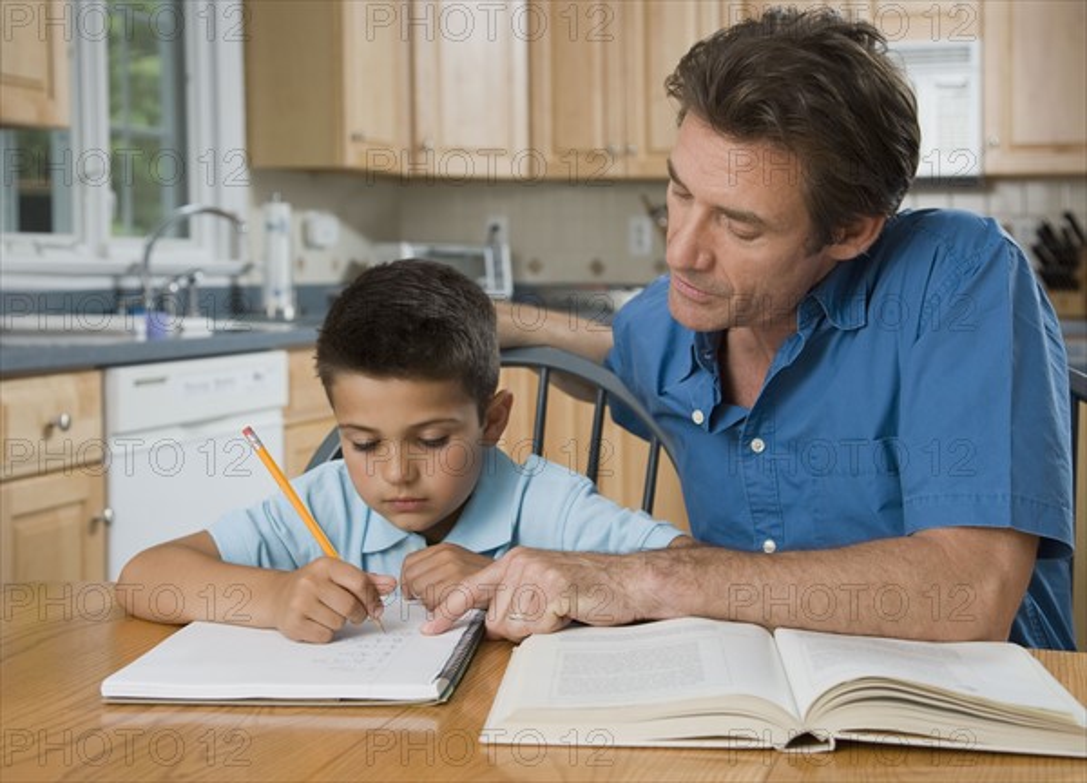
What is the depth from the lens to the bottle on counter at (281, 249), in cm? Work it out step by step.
Opposite edges: (275, 193), (279, 320)
Real span across the view ≈ 37.8 cm
Apparent span = √((279 - 275)² + (320 - 193)²) = 127 px
Focal length ≈ 1450 px
Depth = focal length · real span / apparent span = 1450 · 37.8 / 127 = 431.6 cm
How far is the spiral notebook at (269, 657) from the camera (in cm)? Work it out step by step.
Opposite edges: (100, 683), (466, 669)
Real span across the view ≈ 25.3 cm
Apparent span = √((466 - 100)² + (683 - 669)²) = 366 px
Depth = focal length · real span / apparent span = 1450 · 25.3 / 366 = 100.2 cm
